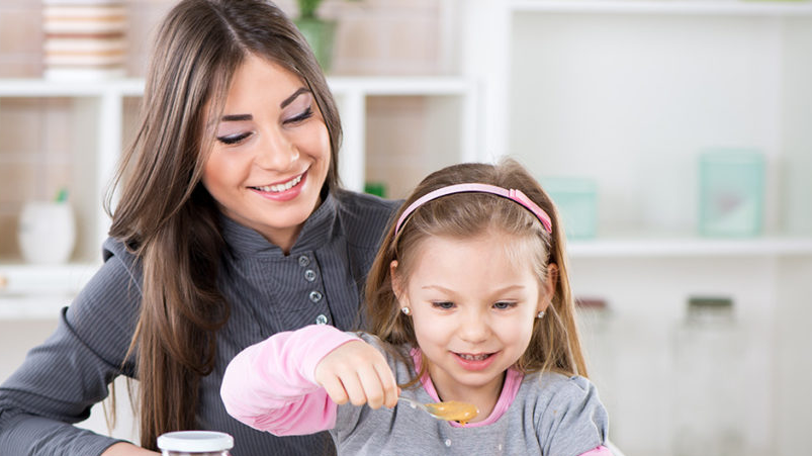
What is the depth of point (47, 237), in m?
4.15
